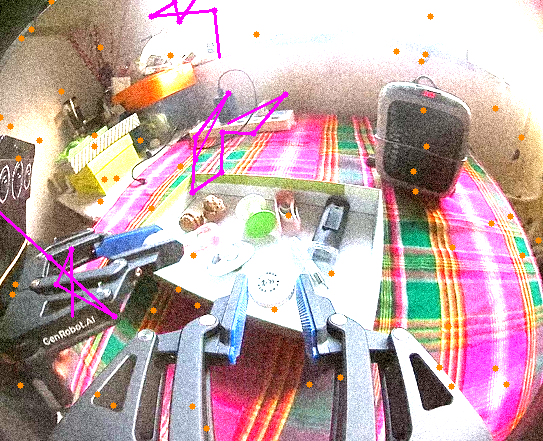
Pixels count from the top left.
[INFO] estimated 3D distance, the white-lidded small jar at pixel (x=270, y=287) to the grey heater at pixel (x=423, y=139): 0.215 m
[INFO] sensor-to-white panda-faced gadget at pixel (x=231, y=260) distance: 0.172 m
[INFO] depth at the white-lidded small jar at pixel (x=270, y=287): 0.112 m
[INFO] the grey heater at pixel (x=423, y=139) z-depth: 0.166 m
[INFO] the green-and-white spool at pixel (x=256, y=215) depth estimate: 0.192 m
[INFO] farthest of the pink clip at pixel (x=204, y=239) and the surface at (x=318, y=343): the pink clip at pixel (x=204, y=239)
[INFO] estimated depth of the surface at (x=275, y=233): 0.213 m
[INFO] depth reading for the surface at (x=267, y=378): 0.123 m
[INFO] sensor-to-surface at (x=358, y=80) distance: 0.378 m
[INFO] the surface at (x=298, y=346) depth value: 0.136 m
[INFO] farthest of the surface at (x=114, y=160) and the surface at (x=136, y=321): the surface at (x=114, y=160)
